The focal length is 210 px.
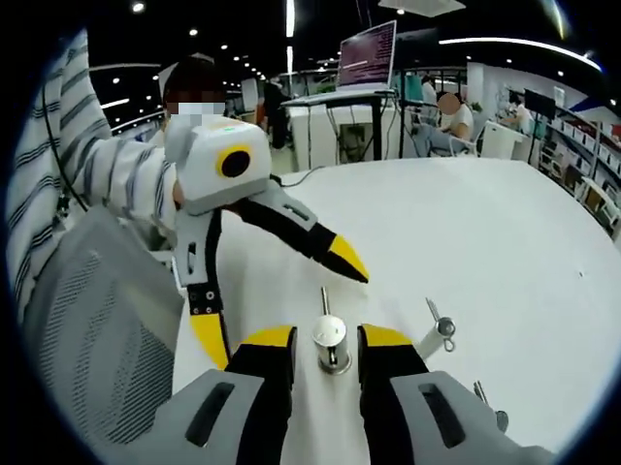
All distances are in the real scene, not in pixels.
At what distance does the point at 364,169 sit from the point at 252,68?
219.58 inches

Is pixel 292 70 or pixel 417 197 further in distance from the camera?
pixel 292 70

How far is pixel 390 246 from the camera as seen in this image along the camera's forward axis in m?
0.238

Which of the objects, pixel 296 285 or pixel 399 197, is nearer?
pixel 296 285

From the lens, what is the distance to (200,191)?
0.126 meters

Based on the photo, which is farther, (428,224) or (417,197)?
(417,197)

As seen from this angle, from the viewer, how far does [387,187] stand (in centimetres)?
35.4

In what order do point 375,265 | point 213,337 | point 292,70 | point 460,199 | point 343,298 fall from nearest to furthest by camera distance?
point 213,337, point 343,298, point 375,265, point 460,199, point 292,70

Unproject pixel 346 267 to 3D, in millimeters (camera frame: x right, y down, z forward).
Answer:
(23, 27, 177)

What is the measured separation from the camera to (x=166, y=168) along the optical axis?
163 mm

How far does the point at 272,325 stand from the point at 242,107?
5634 mm

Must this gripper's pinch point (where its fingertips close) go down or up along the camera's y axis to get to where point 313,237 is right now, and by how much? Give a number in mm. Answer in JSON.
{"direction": "up", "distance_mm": 61}

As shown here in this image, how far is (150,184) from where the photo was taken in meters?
0.162

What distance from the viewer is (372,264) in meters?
0.219

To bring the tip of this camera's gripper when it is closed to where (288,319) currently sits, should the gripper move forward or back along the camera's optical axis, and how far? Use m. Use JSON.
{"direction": "forward", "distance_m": 0.052}

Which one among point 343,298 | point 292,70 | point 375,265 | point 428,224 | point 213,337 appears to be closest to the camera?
point 213,337

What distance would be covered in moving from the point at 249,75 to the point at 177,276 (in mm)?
5852

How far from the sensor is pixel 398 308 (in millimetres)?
173

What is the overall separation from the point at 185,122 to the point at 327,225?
216mm

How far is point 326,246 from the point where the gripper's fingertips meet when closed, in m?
0.071

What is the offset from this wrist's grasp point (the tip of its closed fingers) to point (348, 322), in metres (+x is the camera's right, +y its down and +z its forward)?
(0.021, 0.014, 0.044)

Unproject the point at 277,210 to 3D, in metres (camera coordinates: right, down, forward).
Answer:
(-0.037, -0.023, 0.175)

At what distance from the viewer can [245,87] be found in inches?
158.95

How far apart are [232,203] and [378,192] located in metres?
0.255

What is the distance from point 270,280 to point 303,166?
1.954m

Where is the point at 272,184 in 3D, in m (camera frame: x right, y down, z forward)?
(-0.046, -0.050, 0.187)

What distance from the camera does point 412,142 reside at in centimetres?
177.2
